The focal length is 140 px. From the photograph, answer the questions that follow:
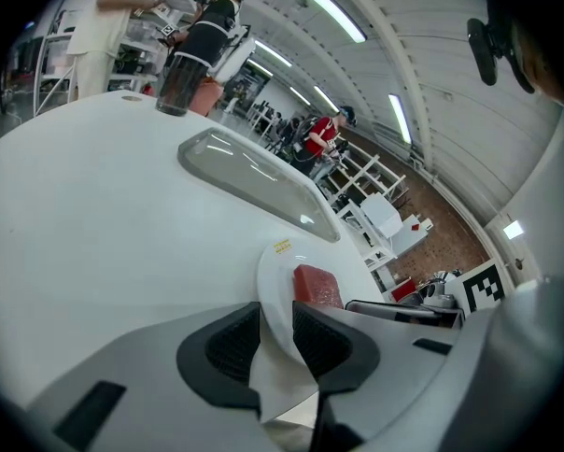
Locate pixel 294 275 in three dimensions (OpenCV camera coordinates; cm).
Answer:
(1.3, 5.0, 14.0)

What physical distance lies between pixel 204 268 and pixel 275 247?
0.08 m

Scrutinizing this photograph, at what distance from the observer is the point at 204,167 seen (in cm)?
18.0

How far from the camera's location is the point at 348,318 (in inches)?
2.77

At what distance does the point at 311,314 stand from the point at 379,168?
4.30 meters

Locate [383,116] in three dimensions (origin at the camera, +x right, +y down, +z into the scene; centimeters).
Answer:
(256.7, -278.5, 263.1)

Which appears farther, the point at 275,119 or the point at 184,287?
the point at 275,119

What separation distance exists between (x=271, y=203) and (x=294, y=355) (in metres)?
0.21

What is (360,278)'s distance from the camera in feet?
0.97

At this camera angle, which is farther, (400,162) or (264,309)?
(400,162)

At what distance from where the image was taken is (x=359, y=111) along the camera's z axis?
323.7 cm

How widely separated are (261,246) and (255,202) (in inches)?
2.95

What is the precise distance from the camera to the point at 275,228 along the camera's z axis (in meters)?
0.20

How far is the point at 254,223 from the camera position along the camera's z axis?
0.18 metres

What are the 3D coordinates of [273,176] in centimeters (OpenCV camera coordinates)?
(-2.1, -11.9, 33.1)

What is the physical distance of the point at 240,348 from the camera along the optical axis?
7.0 centimetres

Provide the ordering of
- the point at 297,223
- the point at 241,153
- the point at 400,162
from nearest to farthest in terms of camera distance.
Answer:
the point at 297,223, the point at 241,153, the point at 400,162

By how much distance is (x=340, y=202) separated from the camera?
131.60 inches

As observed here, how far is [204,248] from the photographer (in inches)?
4.39

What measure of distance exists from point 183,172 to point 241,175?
10.2 cm

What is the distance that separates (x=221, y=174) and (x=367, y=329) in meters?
0.24

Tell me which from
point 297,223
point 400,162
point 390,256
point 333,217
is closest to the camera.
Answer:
point 297,223

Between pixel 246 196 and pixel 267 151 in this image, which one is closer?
pixel 246 196
